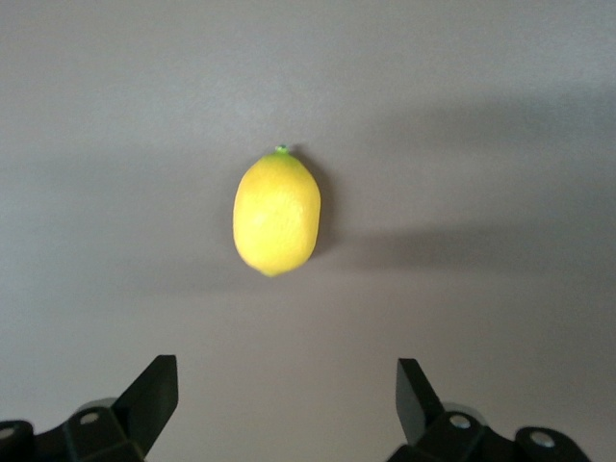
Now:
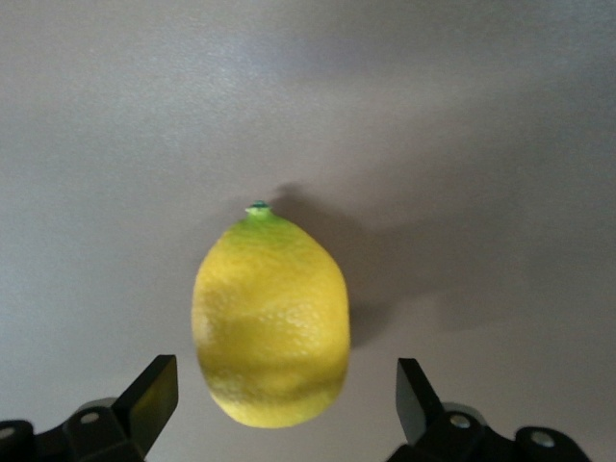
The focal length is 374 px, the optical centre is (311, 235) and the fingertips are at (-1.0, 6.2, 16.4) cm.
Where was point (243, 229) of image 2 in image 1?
[270, 158]
